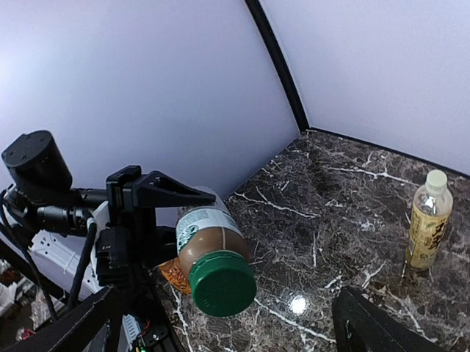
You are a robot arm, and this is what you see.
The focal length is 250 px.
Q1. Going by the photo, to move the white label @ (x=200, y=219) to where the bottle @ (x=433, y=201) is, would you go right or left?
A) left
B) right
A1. B) right

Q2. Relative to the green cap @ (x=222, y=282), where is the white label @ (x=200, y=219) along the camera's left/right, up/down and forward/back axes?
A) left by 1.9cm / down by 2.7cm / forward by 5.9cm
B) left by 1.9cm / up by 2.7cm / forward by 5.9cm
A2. B) left by 1.9cm / up by 2.7cm / forward by 5.9cm

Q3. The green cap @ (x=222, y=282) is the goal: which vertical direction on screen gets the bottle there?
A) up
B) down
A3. B) down

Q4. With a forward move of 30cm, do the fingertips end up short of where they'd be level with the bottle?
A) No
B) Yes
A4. A) No

